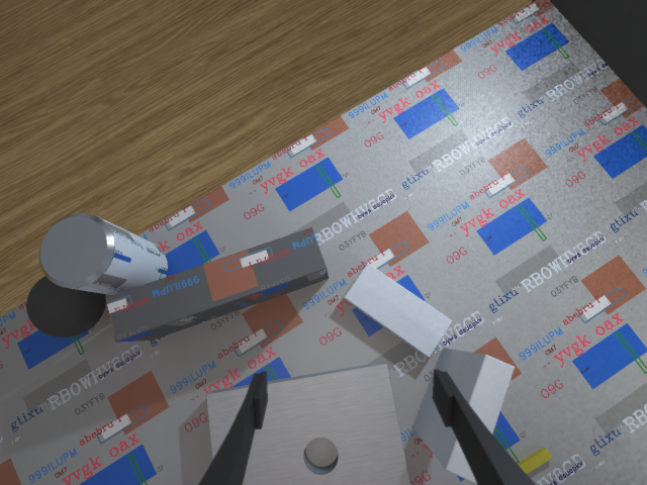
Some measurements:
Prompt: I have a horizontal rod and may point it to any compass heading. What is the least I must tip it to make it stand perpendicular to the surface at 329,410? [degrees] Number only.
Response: 90

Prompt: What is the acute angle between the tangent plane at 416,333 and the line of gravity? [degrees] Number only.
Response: 90

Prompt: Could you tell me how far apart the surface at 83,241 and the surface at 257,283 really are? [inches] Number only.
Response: 6

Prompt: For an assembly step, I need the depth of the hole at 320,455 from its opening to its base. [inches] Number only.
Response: 1

